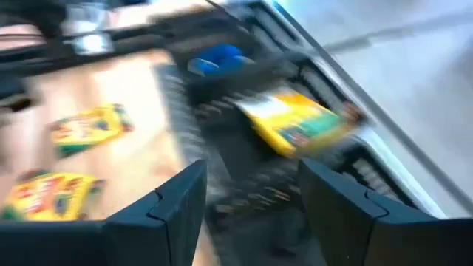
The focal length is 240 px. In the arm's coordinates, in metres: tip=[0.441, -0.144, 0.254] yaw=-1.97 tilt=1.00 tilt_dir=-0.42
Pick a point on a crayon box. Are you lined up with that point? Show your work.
Crayon box: at (300, 121)
Spot straight below the gripper: (238, 263)
Error right in the image: about 0.052 m
Error up in the image: about 0.091 m
Image right, in the arm's axes = (cos(yaw), sin(yaw)) = (cos(-1.97), sin(-1.97)) = (-0.389, -0.921)
Image up, in the arm's axes = (-sin(yaw), cos(yaw)) = (0.921, -0.389)
Move = error right * image right + error up * image up = 0.052 * (-0.389, -0.921) + 0.091 * (0.921, -0.389) = (0.064, -0.083) m
Goal = tip + move = (0.441, -0.144) + (0.064, -0.083) = (0.505, -0.227) m
Length of the move = sqrt(0.064^2 + (-0.083)^2) = 0.105 m
Lined up (within 0.02 m)? 0.105 >= 0.02, so no
